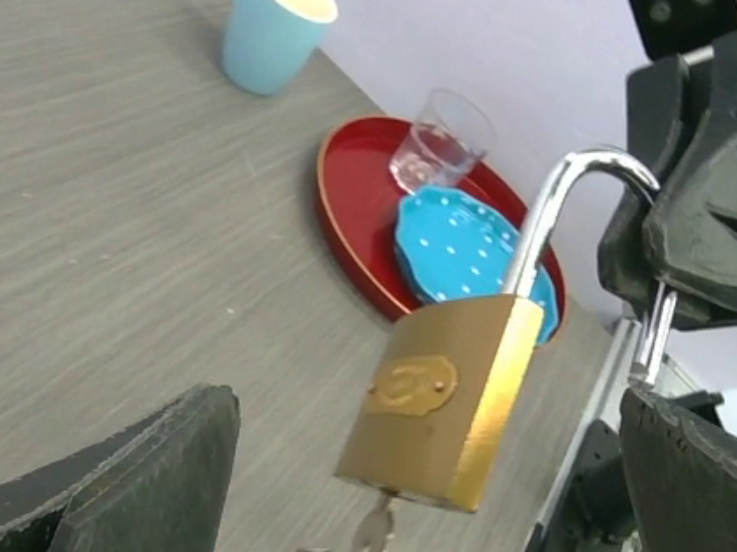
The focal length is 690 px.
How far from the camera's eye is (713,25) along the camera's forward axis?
26.9 centimetres

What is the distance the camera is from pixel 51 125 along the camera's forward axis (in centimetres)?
54.0

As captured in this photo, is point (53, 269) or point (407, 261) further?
point (407, 261)

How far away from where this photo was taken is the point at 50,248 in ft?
1.555

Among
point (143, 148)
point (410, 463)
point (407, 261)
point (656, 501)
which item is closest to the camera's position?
point (656, 501)

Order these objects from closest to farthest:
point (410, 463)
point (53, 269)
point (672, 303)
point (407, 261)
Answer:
point (410, 463)
point (672, 303)
point (53, 269)
point (407, 261)

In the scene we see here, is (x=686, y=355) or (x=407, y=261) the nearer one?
(x=407, y=261)

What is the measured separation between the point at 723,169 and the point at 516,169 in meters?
0.619

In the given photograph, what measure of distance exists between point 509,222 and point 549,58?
185mm

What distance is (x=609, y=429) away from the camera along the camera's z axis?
0.657 meters

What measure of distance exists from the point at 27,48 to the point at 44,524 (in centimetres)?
58.2

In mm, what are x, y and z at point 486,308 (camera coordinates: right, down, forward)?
(28, 8, 159)

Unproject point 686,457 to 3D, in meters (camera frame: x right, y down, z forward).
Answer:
(0.051, 0.029, 0.104)

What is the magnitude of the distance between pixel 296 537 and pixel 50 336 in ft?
0.635

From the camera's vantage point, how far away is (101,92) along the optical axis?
0.587m

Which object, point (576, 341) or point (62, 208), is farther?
point (576, 341)

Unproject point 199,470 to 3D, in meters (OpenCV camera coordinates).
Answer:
(-0.031, 0.036, 0.128)

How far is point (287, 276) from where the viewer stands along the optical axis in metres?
0.570

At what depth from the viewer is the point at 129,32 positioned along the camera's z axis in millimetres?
654

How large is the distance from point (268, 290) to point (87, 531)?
1.529ft

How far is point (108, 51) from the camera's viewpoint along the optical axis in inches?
24.57

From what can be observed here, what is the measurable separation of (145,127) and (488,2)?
0.385 m

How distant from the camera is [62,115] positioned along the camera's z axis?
55.1 cm
